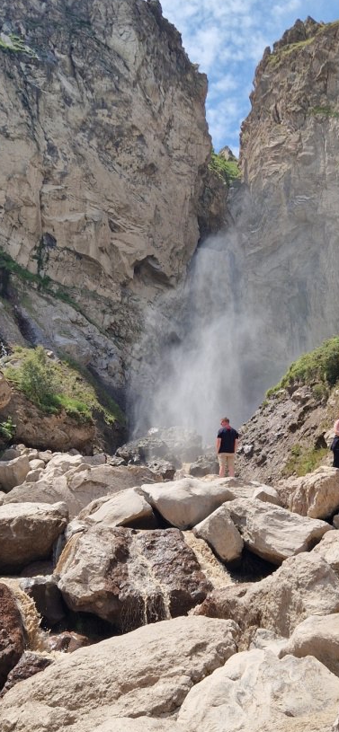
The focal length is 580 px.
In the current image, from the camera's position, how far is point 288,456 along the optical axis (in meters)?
18.1

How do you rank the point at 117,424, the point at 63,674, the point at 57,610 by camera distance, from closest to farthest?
the point at 63,674 < the point at 57,610 < the point at 117,424

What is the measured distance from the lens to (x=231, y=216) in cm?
4820

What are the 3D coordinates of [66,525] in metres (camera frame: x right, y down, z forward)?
(-1.69, 2.63, 9.56)

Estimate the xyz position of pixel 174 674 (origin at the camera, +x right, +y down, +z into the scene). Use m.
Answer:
(0.05, 2.57, 4.77)

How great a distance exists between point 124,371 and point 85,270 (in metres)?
7.14

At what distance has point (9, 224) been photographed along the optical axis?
35.8 m

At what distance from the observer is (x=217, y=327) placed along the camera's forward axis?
42828 mm

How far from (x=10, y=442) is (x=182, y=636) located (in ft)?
49.9

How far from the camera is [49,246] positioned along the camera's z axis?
3752 centimetres

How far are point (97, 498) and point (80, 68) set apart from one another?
128 ft

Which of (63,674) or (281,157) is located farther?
(281,157)

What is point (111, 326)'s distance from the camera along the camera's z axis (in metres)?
38.7

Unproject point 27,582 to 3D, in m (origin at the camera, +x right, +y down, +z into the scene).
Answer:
(-1.92, 2.94, 7.89)

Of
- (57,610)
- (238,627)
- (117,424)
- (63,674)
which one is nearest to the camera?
(63,674)

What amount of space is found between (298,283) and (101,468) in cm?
3183

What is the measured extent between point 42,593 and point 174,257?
37494mm

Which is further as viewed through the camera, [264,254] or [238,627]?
[264,254]

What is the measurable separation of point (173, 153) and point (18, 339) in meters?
22.5

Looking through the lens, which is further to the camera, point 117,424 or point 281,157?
point 281,157

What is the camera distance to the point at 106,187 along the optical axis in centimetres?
4052

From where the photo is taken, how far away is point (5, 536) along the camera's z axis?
358 inches

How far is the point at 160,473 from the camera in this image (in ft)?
62.4
